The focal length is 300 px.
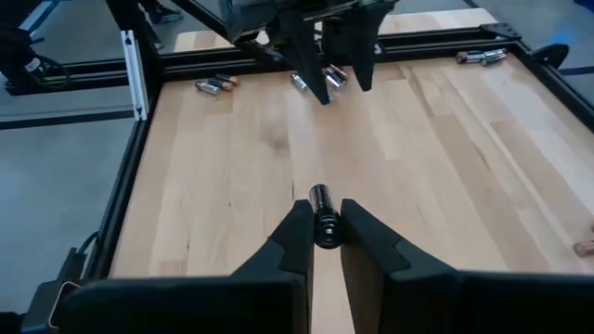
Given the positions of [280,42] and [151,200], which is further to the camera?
[151,200]

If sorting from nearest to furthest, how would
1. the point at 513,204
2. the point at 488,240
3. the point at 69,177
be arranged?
the point at 488,240 → the point at 513,204 → the point at 69,177

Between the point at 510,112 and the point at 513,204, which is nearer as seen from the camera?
the point at 513,204

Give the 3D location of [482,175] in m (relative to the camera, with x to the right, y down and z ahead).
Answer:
(0.268, 0.015, 0.431)

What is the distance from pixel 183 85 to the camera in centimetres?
59.3

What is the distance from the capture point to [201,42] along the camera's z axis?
2.250 feet

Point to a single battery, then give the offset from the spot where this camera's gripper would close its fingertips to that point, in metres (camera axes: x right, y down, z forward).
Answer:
(322, 215), offset (-0.002, -0.002, -0.010)

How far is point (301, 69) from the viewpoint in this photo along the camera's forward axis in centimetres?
28.3

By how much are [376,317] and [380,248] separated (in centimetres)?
1.5

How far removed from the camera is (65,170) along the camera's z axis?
5.140 feet

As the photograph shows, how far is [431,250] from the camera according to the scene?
36.6cm

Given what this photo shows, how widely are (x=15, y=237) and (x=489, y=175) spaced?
1.804 metres

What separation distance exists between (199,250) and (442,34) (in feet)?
2.095

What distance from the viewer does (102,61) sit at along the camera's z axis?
62.2 centimetres

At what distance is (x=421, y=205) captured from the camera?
1.331 feet

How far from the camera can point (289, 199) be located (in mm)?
419

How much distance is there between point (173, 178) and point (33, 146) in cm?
178.9

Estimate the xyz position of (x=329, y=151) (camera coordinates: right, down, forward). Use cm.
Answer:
(5.1, -2.1, 47.1)
